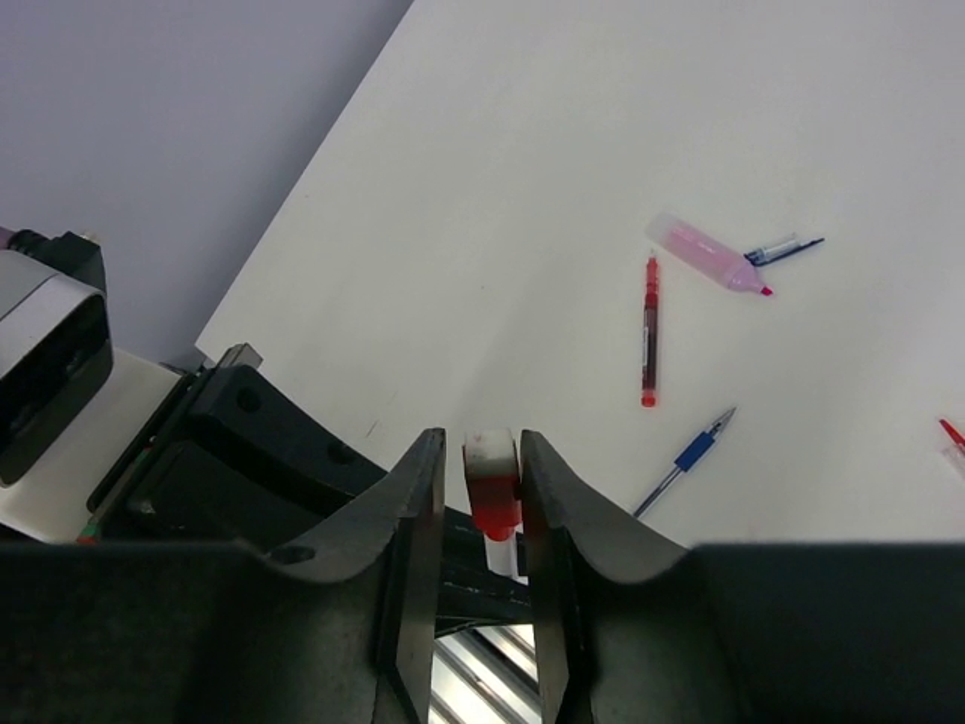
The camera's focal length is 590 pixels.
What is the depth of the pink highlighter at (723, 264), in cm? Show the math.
Actual size: about 10.4 cm
Opposite edges: (653, 220), (769, 293)
Size in pixels = sqrt((769 - 653)^2 + (293 - 220)^2) = 137 px
Distance = focal length * actual size / size in pixels = 590 * 10.4 / 137 = 44.8 cm
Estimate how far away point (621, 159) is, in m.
0.49
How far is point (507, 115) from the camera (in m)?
0.56
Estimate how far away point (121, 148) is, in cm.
56.1
